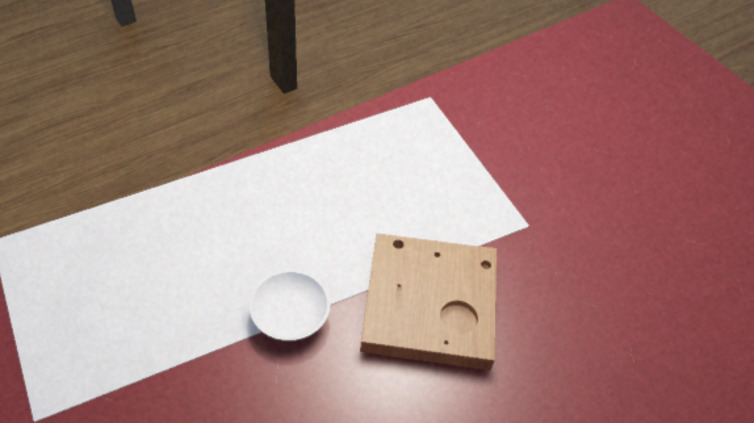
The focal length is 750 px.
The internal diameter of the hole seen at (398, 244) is 1.3 cm.
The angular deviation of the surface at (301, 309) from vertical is 90°.
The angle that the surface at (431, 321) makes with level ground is 0°.
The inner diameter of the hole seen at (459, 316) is 3.9 cm.
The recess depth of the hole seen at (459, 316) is 1.0 cm.
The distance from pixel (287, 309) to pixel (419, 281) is 14.5 cm.
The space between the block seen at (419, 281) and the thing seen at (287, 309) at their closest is 3.7 cm.
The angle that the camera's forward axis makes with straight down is 38°.
